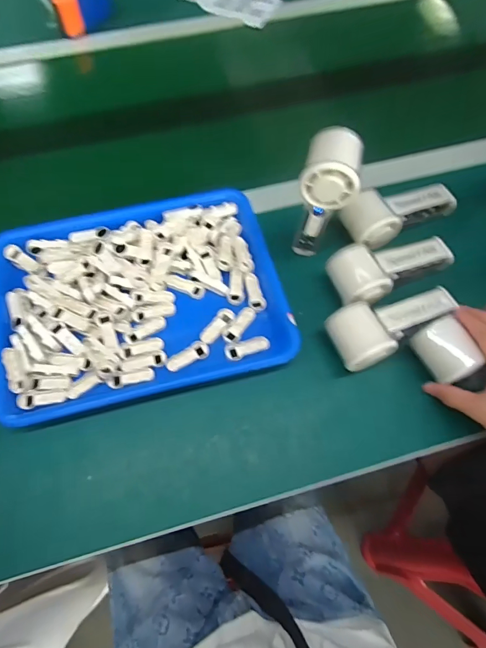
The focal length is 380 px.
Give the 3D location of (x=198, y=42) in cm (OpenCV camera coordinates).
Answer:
(-8.4, -51.2, 68.8)

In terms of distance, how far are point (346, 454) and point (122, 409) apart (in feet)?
0.81

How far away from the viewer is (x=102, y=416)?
0.41 metres

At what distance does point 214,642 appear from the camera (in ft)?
1.51

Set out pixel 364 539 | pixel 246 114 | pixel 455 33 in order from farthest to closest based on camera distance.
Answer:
1. pixel 364 539
2. pixel 455 33
3. pixel 246 114

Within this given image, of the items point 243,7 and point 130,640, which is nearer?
point 130,640

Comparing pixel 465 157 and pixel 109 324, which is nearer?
pixel 109 324

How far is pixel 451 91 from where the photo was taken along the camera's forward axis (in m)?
0.96

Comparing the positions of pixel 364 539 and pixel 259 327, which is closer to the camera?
pixel 259 327

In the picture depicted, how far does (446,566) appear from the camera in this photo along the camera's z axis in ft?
2.94

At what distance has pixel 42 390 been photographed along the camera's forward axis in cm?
39.9

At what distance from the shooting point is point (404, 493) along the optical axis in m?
0.96

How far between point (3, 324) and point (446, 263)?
53.9 centimetres

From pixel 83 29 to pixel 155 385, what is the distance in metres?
0.69

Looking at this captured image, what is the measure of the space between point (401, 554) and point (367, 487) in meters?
0.17

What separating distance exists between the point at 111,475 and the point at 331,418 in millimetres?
244

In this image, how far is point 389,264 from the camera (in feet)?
1.52

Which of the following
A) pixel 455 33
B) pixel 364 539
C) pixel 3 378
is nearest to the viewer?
pixel 3 378

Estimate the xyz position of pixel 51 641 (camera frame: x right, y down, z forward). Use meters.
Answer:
(-0.301, 0.498, 0.562)

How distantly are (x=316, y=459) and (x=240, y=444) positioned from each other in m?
0.08

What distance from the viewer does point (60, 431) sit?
0.39m

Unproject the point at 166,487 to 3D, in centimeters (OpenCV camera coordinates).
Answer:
(-8.1, 17.2, 38.8)

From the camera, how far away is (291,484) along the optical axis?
15.13 inches
